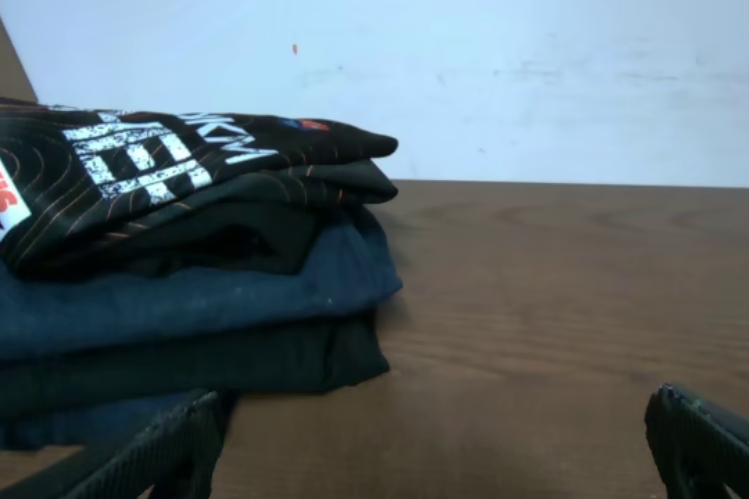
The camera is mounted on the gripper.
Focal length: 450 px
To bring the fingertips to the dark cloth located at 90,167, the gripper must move 191mm to the left, 6mm up and 169mm forward.
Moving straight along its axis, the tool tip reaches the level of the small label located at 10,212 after 136mm.
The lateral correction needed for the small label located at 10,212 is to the left.
